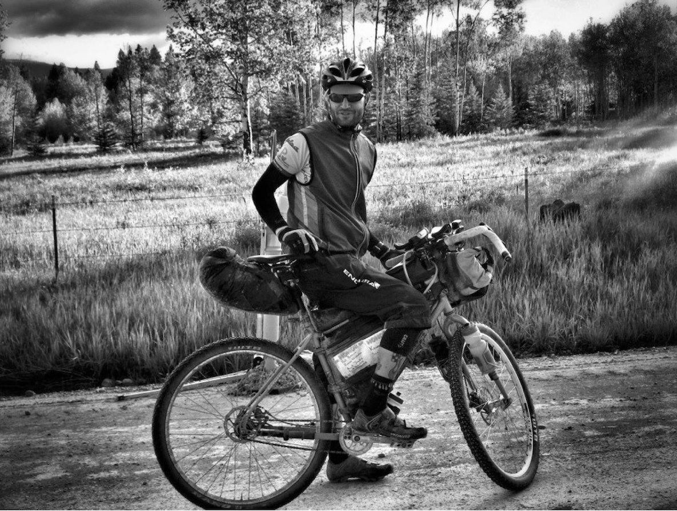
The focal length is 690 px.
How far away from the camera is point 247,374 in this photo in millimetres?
3539

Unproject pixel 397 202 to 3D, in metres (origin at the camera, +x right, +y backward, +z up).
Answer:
(1.27, -14.70, 1.13)

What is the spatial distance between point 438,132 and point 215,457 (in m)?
44.0

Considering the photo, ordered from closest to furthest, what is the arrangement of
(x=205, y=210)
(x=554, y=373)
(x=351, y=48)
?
(x=554, y=373)
(x=205, y=210)
(x=351, y=48)

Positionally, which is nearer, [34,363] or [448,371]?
[448,371]

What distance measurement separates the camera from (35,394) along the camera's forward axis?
5.59m

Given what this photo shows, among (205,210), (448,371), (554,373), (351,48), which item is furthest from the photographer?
(351,48)

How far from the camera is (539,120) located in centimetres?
6112

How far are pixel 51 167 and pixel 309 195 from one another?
38870 millimetres

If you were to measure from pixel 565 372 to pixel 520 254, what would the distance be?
2919 mm

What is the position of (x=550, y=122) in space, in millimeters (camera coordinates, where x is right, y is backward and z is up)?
(18874, -61250, 11879)

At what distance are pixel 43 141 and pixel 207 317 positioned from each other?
216 feet

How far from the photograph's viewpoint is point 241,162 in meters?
30.1

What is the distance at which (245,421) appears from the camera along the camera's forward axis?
10.7ft

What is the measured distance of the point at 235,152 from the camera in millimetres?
40969

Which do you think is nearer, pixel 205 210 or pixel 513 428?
pixel 513 428

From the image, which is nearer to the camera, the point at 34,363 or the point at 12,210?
the point at 34,363

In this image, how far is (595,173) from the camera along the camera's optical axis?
17.5 m

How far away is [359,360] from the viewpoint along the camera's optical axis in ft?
11.1

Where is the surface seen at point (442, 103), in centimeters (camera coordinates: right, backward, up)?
(886, -5859, 1292)

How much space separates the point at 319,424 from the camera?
11.0 ft

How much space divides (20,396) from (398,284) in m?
3.78

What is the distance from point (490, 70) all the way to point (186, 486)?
214 ft
